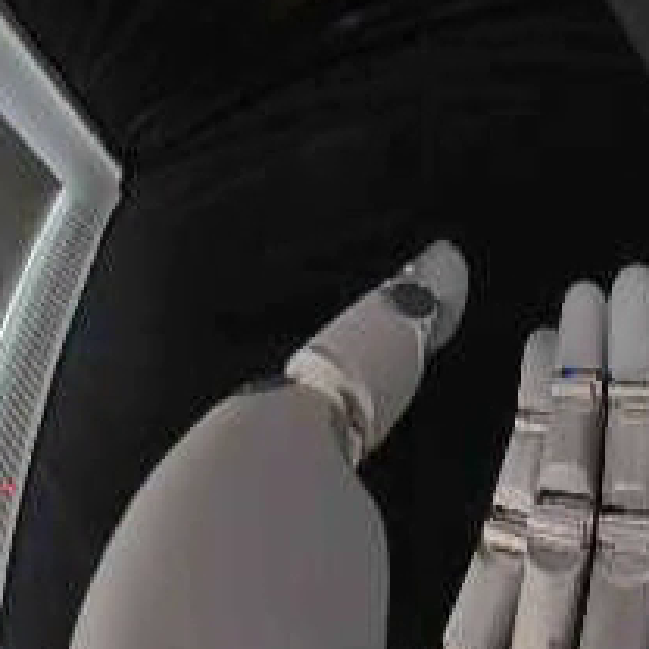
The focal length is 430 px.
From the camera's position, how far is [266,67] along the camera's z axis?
1412 mm

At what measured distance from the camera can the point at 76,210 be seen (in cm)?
185.2

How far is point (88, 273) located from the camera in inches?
73.41

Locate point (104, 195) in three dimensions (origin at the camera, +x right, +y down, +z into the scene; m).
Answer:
(-1.076, -0.527, 1.983)

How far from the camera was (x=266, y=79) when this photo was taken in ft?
4.637

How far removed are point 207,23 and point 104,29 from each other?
47.0cm

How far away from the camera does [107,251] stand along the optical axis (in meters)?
1.816

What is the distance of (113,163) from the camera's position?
204.4 cm

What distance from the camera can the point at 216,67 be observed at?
153.7cm

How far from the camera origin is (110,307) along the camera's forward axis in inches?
60.22

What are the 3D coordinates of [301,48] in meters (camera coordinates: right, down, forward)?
(-0.101, -0.721, 1.333)

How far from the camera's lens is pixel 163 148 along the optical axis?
1.888m

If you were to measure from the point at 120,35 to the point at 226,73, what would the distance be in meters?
0.461

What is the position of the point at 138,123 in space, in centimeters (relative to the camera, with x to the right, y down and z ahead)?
(-86.0, -74.7, 186.2)

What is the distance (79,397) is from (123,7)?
1.122 m
